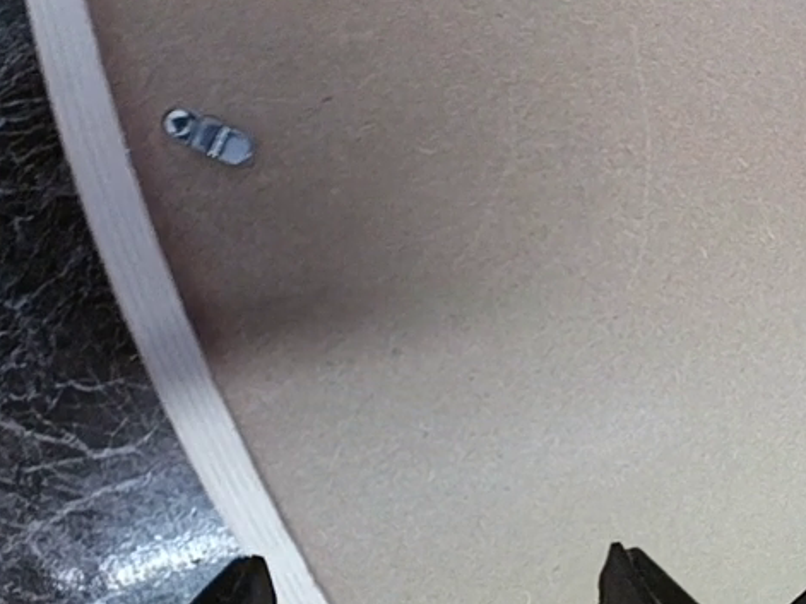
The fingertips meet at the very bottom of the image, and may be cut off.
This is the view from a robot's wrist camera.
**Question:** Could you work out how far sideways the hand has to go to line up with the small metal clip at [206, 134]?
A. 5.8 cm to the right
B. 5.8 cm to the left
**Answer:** B

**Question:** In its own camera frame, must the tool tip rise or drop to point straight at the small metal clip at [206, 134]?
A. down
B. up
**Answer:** B

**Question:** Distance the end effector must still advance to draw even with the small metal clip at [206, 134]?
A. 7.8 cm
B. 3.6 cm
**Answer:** A

